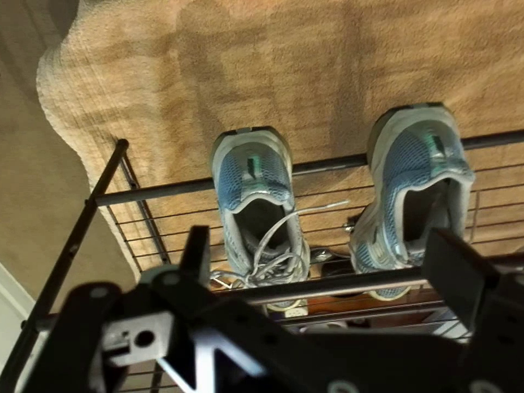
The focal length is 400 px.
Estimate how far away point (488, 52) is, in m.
0.498
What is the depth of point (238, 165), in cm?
36.9
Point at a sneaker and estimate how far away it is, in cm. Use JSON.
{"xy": [423, 175], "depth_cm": 34.3}
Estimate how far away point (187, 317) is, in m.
0.097
